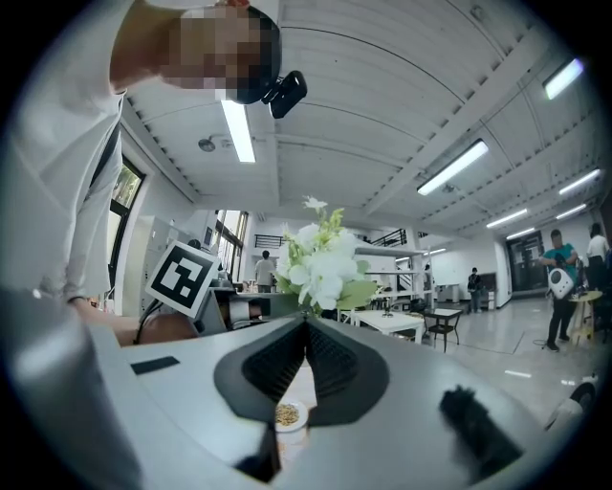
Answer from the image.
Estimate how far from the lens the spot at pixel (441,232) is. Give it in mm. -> 3518 millimetres from the camera.
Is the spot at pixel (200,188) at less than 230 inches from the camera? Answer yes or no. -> yes
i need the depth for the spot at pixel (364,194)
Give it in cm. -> It's roughly 275.0 centimetres from the lens.
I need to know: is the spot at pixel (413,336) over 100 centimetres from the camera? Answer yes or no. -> yes
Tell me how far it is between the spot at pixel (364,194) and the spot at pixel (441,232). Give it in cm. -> Close to 314.2 centimetres.
